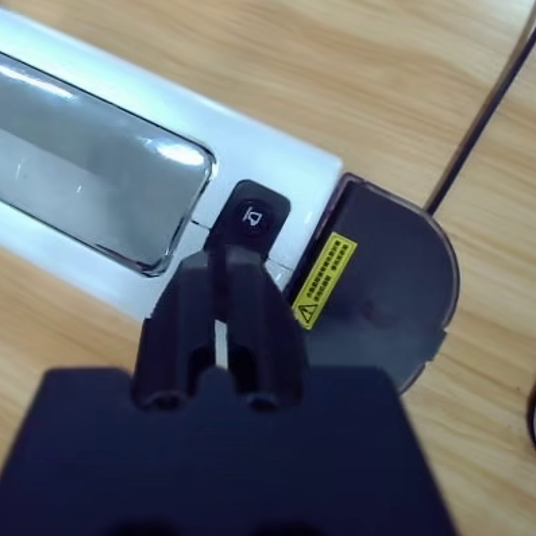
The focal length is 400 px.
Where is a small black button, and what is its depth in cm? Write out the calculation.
Position in the image: (250, 222)
Opposite edges: (222, 210), (275, 237)
Size in the image = √((275 − 222)² + (237 − 210)²) = 59 px
Physical size ≈ 2.0 cm
Distance = focal length × physical size ÷ size in the image = 400 × 2.0 ÷ 59 = 13.6 cm
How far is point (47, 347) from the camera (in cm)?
39.0
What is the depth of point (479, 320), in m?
0.333
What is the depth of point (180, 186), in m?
0.141
